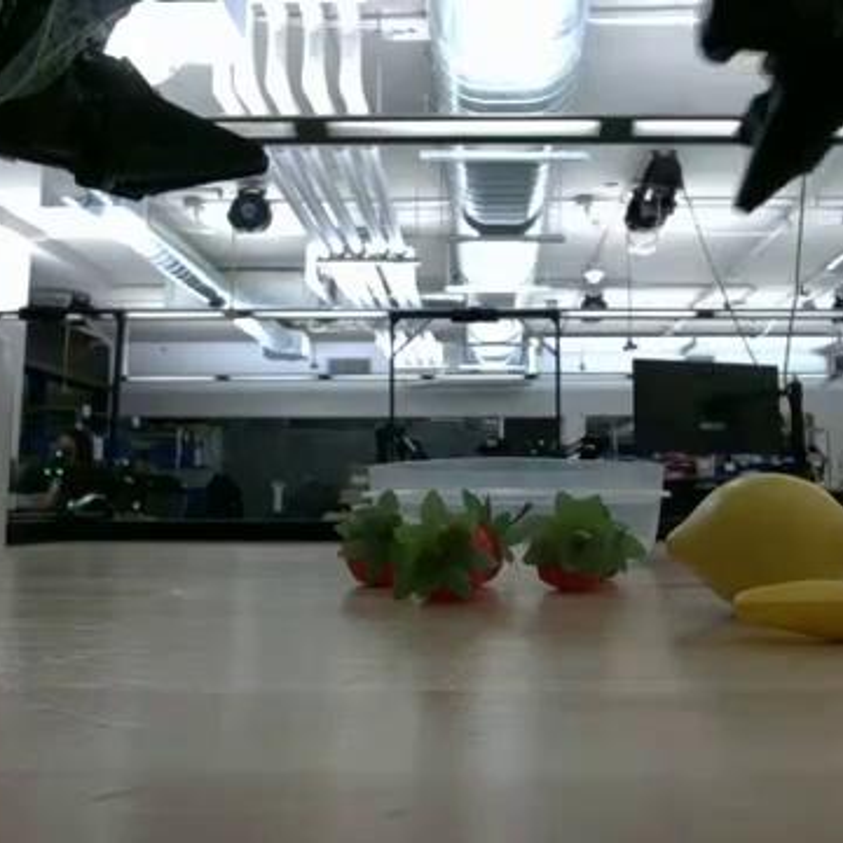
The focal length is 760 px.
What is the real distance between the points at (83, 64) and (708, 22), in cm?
35.1
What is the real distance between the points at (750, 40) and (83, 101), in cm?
38.4
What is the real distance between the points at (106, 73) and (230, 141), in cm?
6.5
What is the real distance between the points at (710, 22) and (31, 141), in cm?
39.0
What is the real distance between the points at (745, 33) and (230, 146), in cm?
31.7
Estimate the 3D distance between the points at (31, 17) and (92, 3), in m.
0.087
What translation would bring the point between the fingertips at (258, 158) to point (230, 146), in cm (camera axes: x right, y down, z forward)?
-0.8, 0.1, -2.3
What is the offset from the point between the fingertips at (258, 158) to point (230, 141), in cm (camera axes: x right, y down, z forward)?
-0.8, -0.1, -2.3
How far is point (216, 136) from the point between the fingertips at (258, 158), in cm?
3.0
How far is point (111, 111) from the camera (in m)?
0.374
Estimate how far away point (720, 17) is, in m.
0.460
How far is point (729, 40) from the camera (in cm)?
48.1
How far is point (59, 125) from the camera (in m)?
0.331
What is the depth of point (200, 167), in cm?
41.0
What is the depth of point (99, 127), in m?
0.375
